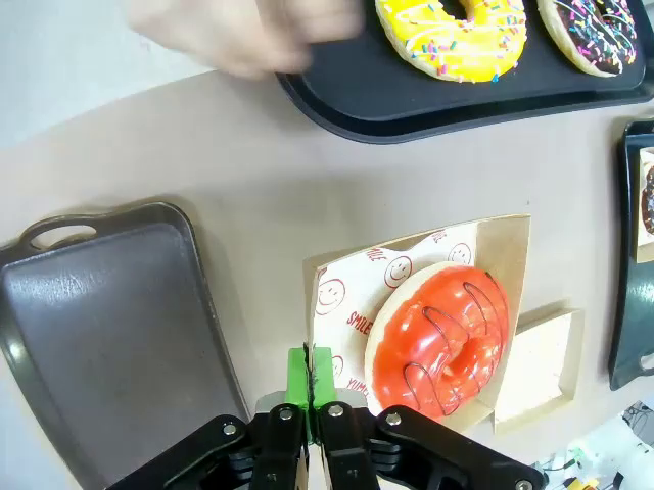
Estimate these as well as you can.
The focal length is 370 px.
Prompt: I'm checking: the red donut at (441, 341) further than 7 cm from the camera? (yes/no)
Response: yes

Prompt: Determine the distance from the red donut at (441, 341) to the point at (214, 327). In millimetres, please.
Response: 246 mm

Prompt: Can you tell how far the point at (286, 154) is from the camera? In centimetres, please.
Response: 32.2 cm

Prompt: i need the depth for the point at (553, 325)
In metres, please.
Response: 0.386 m

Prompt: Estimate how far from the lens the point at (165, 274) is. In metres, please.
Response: 0.329 m

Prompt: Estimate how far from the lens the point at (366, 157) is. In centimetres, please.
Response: 33.1 cm

